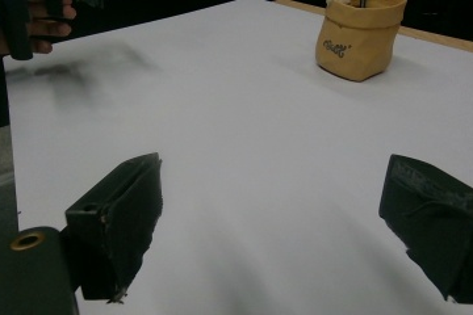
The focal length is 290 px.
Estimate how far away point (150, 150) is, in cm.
25.3
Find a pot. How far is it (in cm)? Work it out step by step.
Location: (359, 38)
Opposite edges: (322, 27), (393, 44)
Size in the image = sqrt((393 - 322)**2 + (44 - 27)**2) = 73 px
Actual size ~ 7.6 cm
Depth = focal length * actual size / size in the image = 290 * 7.6 / 73 = 30.2 cm
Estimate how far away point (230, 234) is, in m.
0.182
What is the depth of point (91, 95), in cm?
34.1
